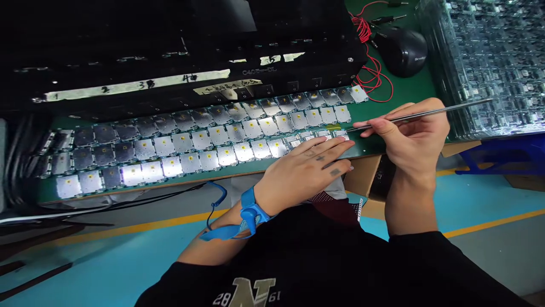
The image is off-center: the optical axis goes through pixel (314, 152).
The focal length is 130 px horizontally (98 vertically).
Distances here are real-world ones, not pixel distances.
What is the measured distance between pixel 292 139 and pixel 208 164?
11.9 centimetres

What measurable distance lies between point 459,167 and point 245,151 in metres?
1.57

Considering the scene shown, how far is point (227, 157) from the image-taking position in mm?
178

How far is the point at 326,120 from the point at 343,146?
0.06 meters

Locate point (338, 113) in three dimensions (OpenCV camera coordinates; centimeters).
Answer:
(3.6, -7.8, 20.2)

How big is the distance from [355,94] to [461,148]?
31.92 inches

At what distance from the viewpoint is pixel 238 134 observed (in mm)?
183

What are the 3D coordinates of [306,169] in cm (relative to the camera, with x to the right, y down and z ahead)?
(-0.9, 2.4, 14.2)

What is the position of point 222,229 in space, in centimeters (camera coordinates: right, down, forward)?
(-11.4, 12.7, 16.4)

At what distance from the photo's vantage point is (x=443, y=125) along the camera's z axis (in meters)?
0.14

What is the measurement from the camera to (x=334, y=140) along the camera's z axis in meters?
0.18

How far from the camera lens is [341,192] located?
1.306 ft

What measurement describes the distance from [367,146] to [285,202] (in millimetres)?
170

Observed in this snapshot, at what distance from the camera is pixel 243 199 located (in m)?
0.17

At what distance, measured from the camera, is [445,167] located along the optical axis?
1062mm

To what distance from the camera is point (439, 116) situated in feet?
0.43

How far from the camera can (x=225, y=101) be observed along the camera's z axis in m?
0.18
